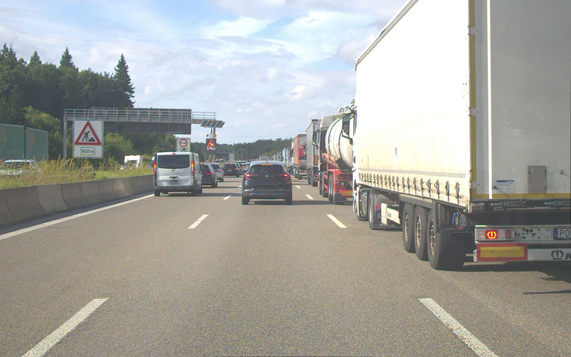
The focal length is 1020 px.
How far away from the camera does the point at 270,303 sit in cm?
1085

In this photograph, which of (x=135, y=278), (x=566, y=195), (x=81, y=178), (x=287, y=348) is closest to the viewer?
(x=287, y=348)

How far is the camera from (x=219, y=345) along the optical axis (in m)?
8.50

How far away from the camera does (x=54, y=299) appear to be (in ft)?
37.2

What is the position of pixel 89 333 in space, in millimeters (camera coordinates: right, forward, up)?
(-1704, 8948, -1384)

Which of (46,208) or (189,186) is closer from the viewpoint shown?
(46,208)

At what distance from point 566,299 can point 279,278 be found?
3.81 metres

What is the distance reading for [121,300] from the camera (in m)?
11.2

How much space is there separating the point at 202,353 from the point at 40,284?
16.8ft

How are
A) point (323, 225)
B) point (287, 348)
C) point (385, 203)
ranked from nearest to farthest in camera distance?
1. point (287, 348)
2. point (385, 203)
3. point (323, 225)

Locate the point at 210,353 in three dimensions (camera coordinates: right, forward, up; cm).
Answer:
(-59, 813, -141)

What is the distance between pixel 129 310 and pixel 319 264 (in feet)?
17.0

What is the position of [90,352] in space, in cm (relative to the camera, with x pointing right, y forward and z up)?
(-156, 822, -142)

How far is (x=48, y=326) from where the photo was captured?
943 cm

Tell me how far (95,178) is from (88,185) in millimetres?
3156

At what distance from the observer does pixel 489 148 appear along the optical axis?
11.1 metres

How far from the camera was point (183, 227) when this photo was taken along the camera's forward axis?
23673 millimetres

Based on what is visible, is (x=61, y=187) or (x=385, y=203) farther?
(x=61, y=187)

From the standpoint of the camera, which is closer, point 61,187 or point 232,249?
point 232,249

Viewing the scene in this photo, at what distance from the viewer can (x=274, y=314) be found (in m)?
10.2

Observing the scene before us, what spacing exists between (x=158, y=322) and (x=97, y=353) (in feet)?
5.18

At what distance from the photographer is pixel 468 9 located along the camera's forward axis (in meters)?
11.3

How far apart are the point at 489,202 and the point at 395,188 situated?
7798 mm
